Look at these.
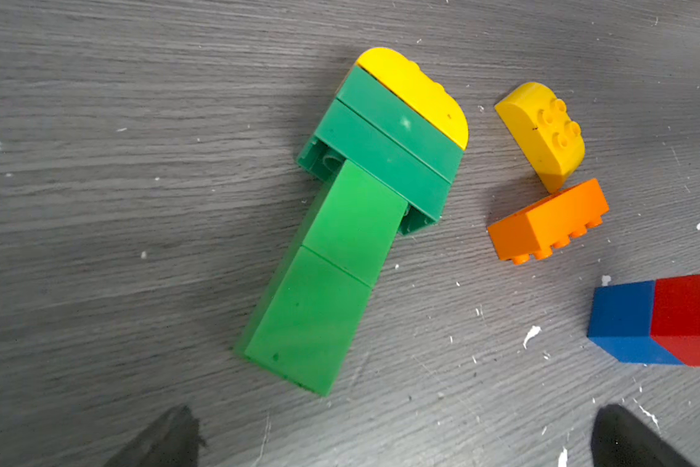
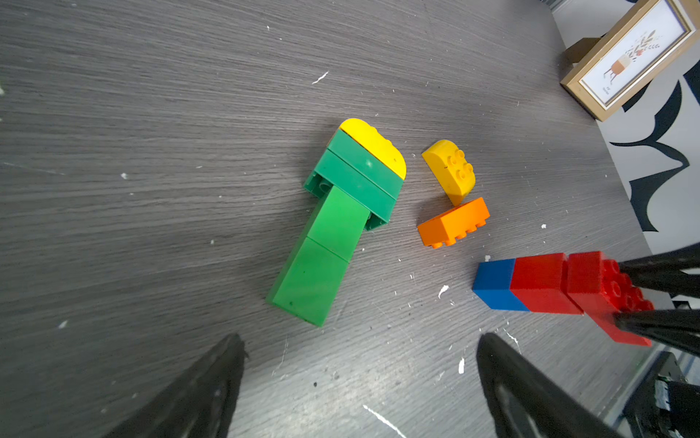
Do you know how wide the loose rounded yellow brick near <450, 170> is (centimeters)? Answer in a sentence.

The breadth of the loose rounded yellow brick near <450, 170> is about 3.6 centimetres.

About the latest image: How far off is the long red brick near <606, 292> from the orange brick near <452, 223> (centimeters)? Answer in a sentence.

Taking depth into account, the orange brick near <452, 223> and the long red brick near <606, 292> are 10.1 centimetres apart.

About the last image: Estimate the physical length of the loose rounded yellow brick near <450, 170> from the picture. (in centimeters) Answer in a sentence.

The longest measurement of the loose rounded yellow brick near <450, 170> is around 5.8 centimetres.

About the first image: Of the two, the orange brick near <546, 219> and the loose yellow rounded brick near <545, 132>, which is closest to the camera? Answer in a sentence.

Comparing how far the orange brick near <546, 219> and the loose yellow rounded brick near <545, 132> are from the camera, the nearer is the orange brick.

